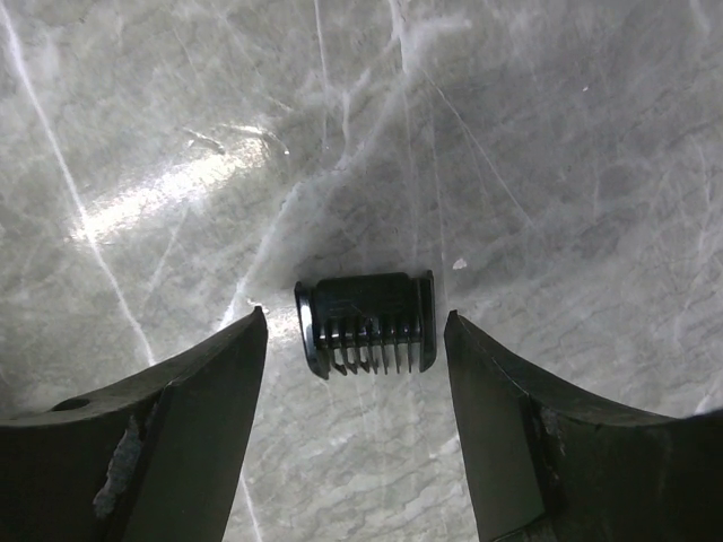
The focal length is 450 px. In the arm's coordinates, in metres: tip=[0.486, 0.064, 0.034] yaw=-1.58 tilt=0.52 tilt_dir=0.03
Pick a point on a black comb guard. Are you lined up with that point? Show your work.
Black comb guard: at (369, 322)
Where the gripper would land: (356, 311)
Gap right in the image ≈ 0.004 m
Gap up in the image ≈ -0.004 m
Image right, in the arm's axes = (cos(yaw), sin(yaw)) = (cos(-1.58), sin(-1.58)) = (-0.009, -1.000)
Image up, in the arm's axes = (-sin(yaw), cos(yaw)) = (1.000, -0.009)
Move = gap right · image right + gap up · image up = 0.004 · (-0.009, -1.000) + (-0.004) · (1.000, -0.009) = (-0.004, -0.004) m
Target = tip + move = (0.486, 0.064) + (-0.004, -0.004) = (0.482, 0.060) m
Distance to move = √((-0.004)² + (-0.004)²) = 0.006 m
Lined up (within 0.02 m)? 0.006 < 0.02, so yes
